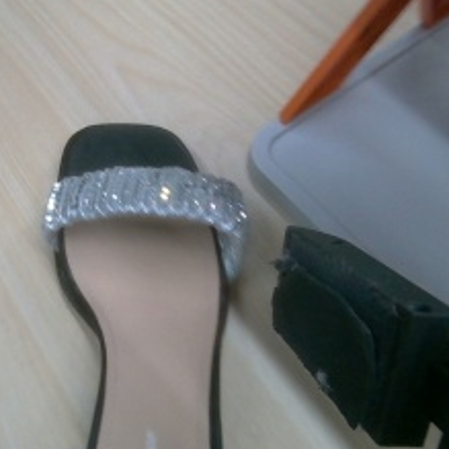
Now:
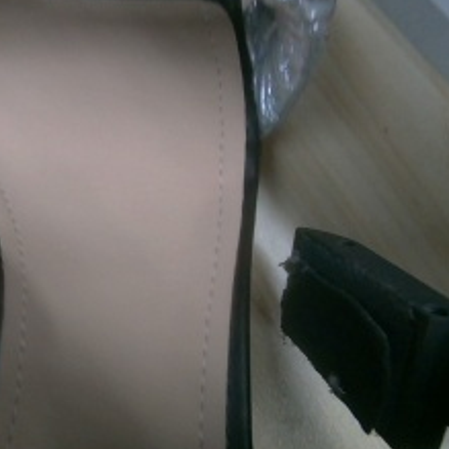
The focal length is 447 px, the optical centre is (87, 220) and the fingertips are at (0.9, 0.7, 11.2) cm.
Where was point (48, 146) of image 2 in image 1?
[121, 285]
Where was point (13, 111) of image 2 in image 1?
[102, 267]
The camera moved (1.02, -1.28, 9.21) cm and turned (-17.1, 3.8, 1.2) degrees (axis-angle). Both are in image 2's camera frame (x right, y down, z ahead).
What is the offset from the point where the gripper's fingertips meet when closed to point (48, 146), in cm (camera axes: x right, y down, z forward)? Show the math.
Same point in image 1: (121, 285)
Lens distortion: small
With the camera's turn undone = (121, 285) rotated by (17.1, -3.8, -1.2) degrees = (91, 150)
Parallax in x = 91 − 48 = 43 px
Pixels from centre = 91 − 87 = 4 px
Depth = (focal length × move right − pixels from centre × move ahead) / parallax = (447 × 1.02 − 4 × 9.21) / 43 = (455.94 − 36.84) / 43 = 419.1 / 43 = 9.7 cm
Right of the camera = (x − centre x) × depth / focal length = (48 − 87) × 9.7 / 447 = -0.8 cm
Down from the camera = (y − centre y) × depth / focal length = (146 − 220) × 9.7 / 447 = -1.6 cm
From the fingertips = (right, down, depth) − fingertips = (-0.8, -1.6, 9.7) − (0.9, 0.7, 11.2) = (-1.7, -2.3, -1.5) cm
Is that point where the fingertips would close? no
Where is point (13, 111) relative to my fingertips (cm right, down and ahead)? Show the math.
Same point in image 1: (102, 267)
Lens distortion: small
With the camera's turn undone = (102, 267) rotated by (17.1, -3.8, -1.2) degrees = (72, 132)
Parallax in x = 72 − 13 = 59 px
Pixels from centre = 72 − 87 = -15 px
Depth = (focal length × move right − pixels from centre × move ahead) / parallax = (447 × 1.02 − (-15) × 9.21) / 59 = (455.94 − (-138.15)) / 59 = 594.09 / 59 = 10.1 cm
Right of the camera = (x − centre x) × depth / focal length = (13 − 87) × 10.1 / 447 = -1.7 cm
Down from the camera = (y − centre y) × depth / focal length = (111 − 220) × 10.1 / 447 = -2.5 cm
From the fingertips = (right, down, depth) − fingertips = (-1.7, -2.5, 10.1) − (0.9, 0.7, 11.2) = (-2.6, -3.2, -1.1) cm
Is that point where the fingertips would close? no
